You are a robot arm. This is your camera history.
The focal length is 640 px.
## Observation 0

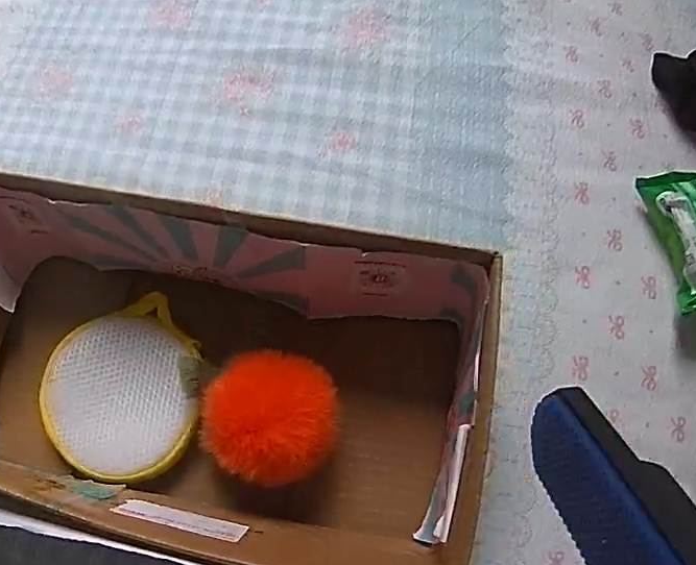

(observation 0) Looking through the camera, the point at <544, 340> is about 39 cm away.
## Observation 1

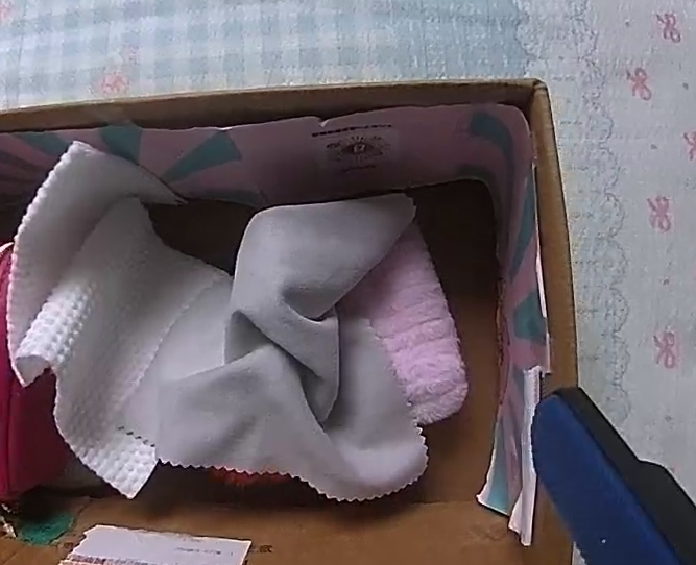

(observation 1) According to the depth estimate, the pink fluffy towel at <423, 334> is 23 cm from the camera.
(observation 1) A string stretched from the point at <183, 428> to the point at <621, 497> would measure 16 cm.
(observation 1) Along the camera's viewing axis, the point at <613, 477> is 9 cm out.
